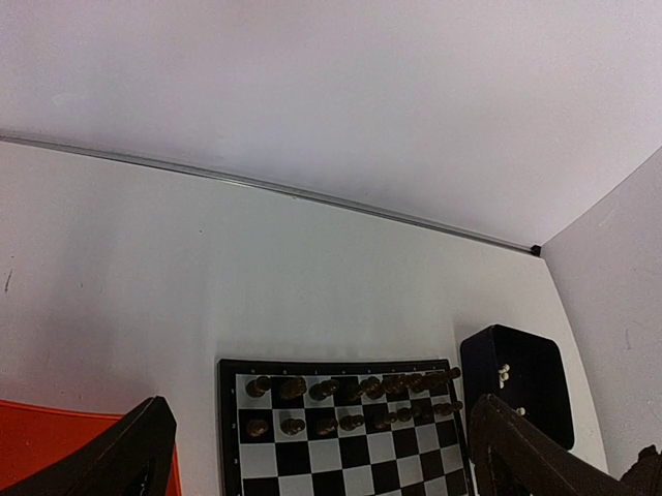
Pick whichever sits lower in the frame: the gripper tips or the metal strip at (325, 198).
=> the gripper tips
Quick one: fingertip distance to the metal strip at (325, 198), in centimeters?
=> 44.6 cm
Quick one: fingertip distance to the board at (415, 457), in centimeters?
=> 30.2 cm
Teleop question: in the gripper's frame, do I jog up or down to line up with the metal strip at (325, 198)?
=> down
